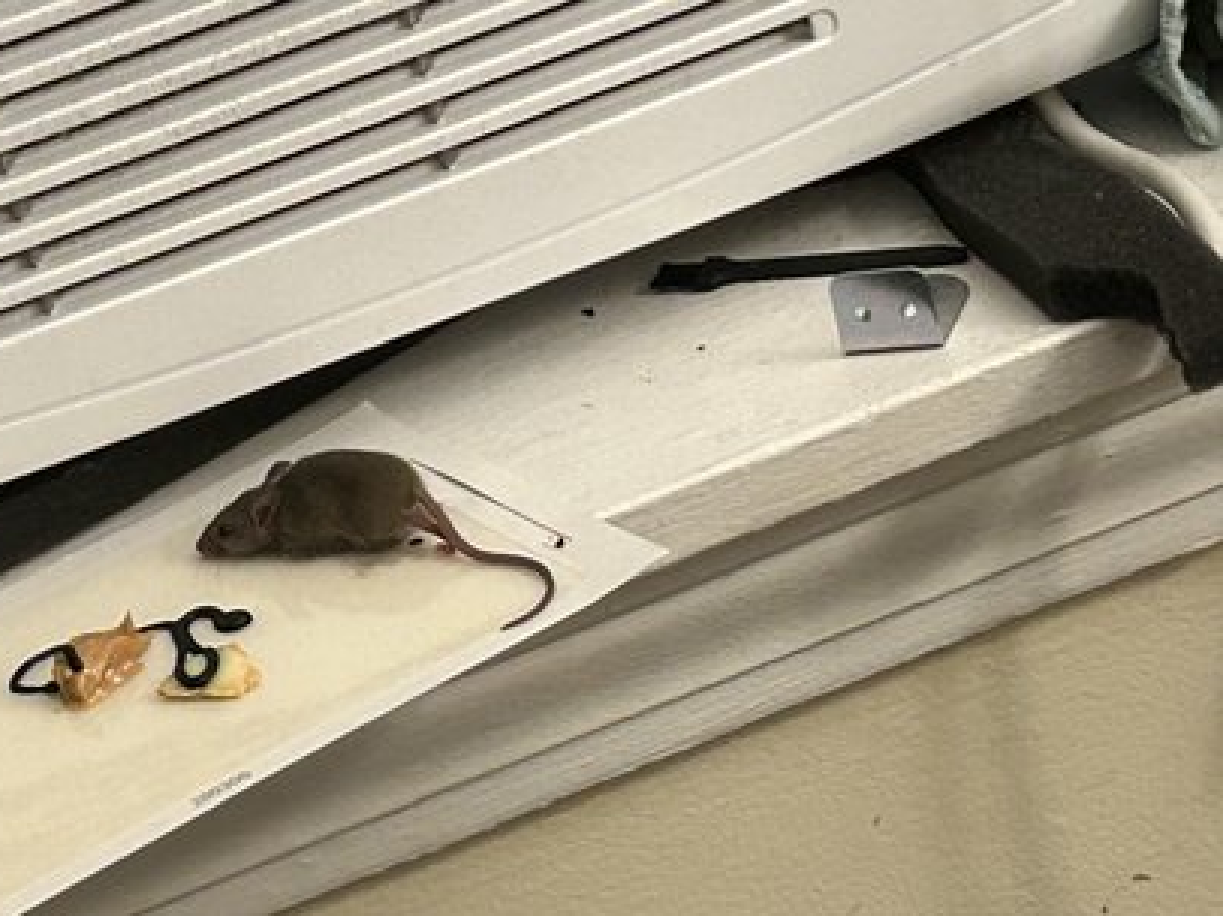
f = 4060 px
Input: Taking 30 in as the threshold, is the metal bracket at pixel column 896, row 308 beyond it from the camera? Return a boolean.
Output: true
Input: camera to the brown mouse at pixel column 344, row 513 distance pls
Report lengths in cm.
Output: Along the camera's viewing axis, the brown mouse at pixel column 344, row 513 is 96.6 cm out.
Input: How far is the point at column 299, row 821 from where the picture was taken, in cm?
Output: The range from the camera to the point at column 299, row 821 is 97.4 cm.
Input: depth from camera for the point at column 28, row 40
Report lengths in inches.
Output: Seen from the camera, the point at column 28, row 40 lies at a depth of 36.6 in.
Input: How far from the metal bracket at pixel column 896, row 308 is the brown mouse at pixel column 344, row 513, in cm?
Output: Straight-line distance, the brown mouse at pixel column 344, row 513 to the metal bracket at pixel column 896, row 308: 15.2 cm.
